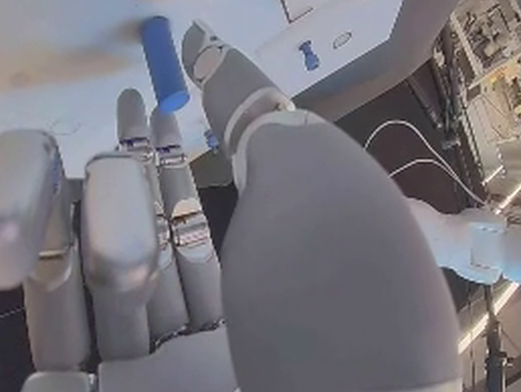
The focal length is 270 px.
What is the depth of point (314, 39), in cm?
24.3
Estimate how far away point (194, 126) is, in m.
0.310
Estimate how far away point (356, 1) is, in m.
0.214
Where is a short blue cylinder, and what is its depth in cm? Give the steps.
Position in the image: (156, 35)
Edge pixels: (152, 19), (176, 109)
Apparent span = √((176 - 152)² + (109 - 19)²) = 93 px
Real span ≈ 4.5 cm
Distance = focal length · real span / apparent span = 270 · 4.5 / 93 = 13.1 cm
